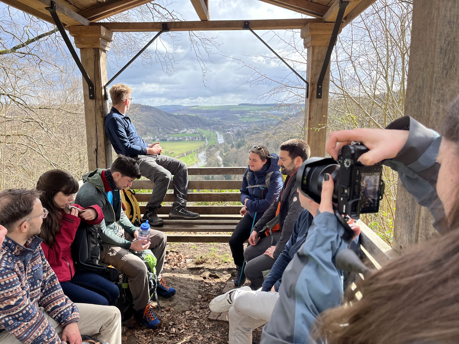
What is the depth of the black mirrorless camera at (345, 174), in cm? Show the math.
Opposite edges: (296, 182), (384, 182)
Physical size ≈ 24.7 cm
Size in the image = 384 - 296 = 88 px
Focal length ≈ 310 px
Depth = focal length × physical size / size in the image = 310 × 24.7 / 88 = 87.0 cm
